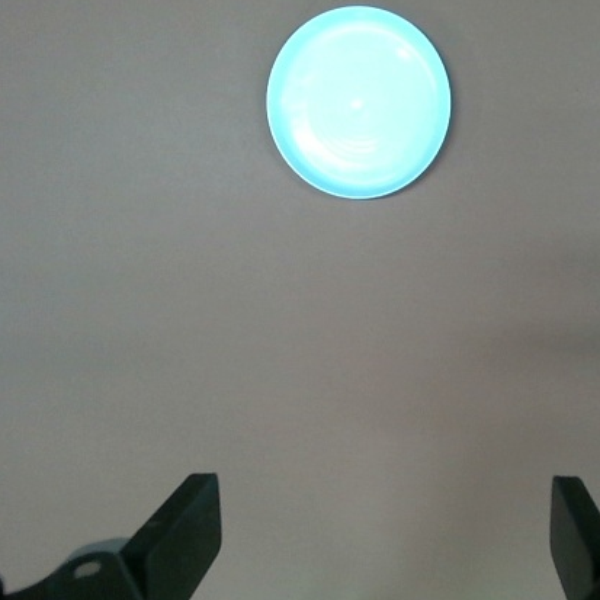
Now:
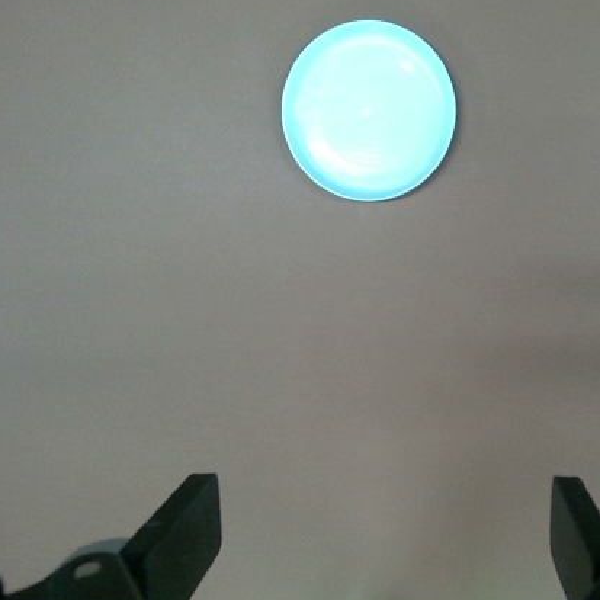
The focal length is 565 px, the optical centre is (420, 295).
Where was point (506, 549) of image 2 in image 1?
[503, 555]
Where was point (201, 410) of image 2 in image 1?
[188, 413]
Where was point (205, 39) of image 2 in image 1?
[186, 27]
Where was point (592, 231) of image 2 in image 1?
[593, 229]
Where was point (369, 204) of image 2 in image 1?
[360, 201]
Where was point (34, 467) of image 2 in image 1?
[18, 471]
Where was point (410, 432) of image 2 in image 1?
[404, 436]
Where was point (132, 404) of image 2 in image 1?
[118, 407]
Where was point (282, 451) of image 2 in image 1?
[273, 455]
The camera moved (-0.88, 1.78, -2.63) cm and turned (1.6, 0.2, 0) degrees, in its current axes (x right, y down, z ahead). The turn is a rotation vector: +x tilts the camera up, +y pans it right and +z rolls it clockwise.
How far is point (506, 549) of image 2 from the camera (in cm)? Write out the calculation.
Match in image 1: (503, 555)
Lens distortion: small
With the camera's turn undone = (503, 555) rotated by (-1.6, -0.2, 0) degrees = (502, 574)
Parallax in y = 574 - 549 = 25 px
Pixels from centre = 574 - 295 = 279 px
Depth = (focal length × move down - pixels from centre × move ahead) / parallax = (565 × 1.78 - 279 × (-2.63)) / 25 = (1005.7 - (-733.77)) / 25 = 1739.47 / 25 = 69.6 cm
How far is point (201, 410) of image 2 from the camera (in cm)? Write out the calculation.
Match in image 1: (188, 413)
Lens distortion: small
With the camera's turn undone = (188, 413) rotated by (-1.6, -0.2, 0) degrees = (184, 430)
Parallax in y = 430 - 410 = 20 px
Pixels from centre = 430 - 295 = 135 px
Depth = (focal length × move down - pixels from centre × move ahead) / parallax = (565 × 1.78 - 135 × (-2.63)) / 20 = (1005.7 - (-355.05)) / 20 = 1360.75 / 20 = 68.0 cm
